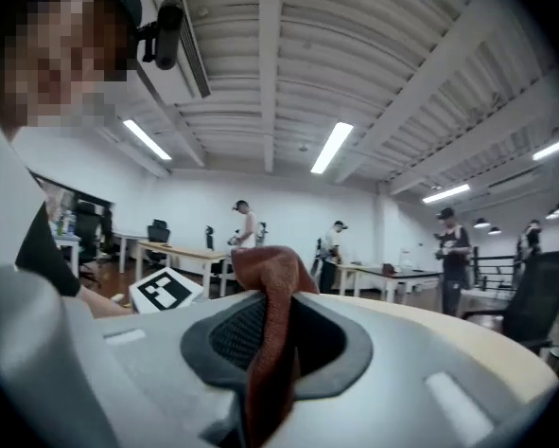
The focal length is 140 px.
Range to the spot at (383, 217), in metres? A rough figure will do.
3.2 metres
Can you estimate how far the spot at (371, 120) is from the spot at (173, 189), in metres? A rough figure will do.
4.7 metres
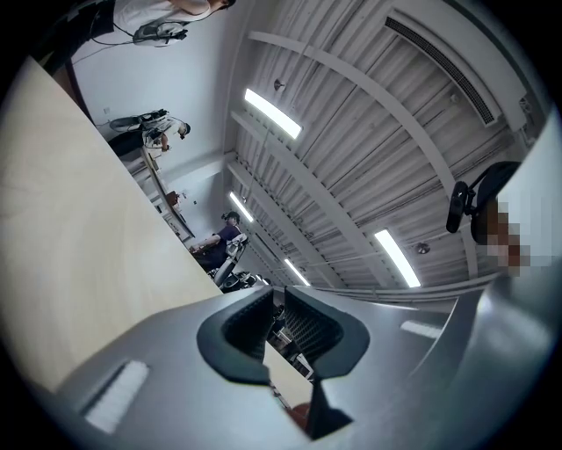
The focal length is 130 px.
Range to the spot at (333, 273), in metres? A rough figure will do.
3.6 metres
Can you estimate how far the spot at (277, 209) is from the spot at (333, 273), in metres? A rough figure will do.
2.5 metres
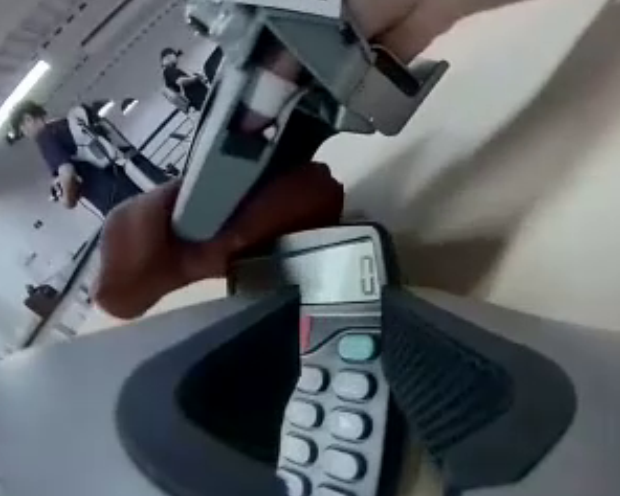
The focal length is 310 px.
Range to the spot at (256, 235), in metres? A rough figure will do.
0.2 metres
